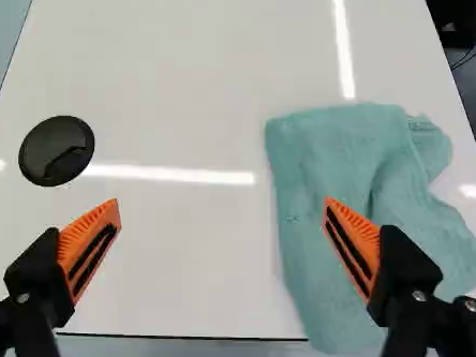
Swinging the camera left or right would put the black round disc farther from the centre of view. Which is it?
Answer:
right
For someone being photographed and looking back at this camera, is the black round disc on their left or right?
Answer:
right
